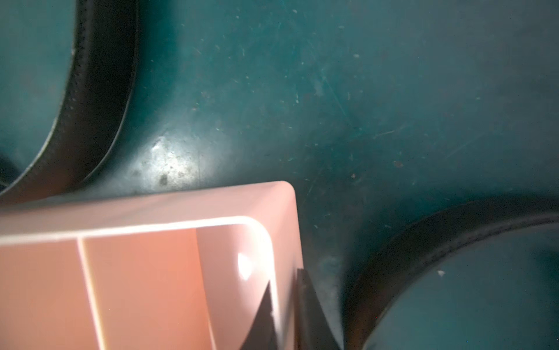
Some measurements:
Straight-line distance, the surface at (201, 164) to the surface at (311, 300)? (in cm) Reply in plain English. The straight-line distance between the surface at (201, 164) and the surface at (311, 300) is 10.9 centimetres.
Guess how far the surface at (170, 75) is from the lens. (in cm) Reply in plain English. The distance from the camera to the surface at (170, 75) comes out to 14.0 centimetres.
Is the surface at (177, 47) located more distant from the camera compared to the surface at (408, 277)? yes
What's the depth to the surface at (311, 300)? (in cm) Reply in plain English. The surface at (311, 300) has a depth from the camera of 7.5 centimetres.
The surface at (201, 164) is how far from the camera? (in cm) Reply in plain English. The distance from the camera to the surface at (201, 164) is 14.2 centimetres.
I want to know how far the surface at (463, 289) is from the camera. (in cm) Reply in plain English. Measured from the camera, the surface at (463, 289) is 12.1 centimetres away.
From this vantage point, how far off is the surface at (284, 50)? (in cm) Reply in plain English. The surface at (284, 50) has a depth from the camera of 12.6 centimetres.
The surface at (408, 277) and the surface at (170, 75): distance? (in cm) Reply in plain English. distance from the surface at (408, 277) to the surface at (170, 75) is roughly 19.0 centimetres
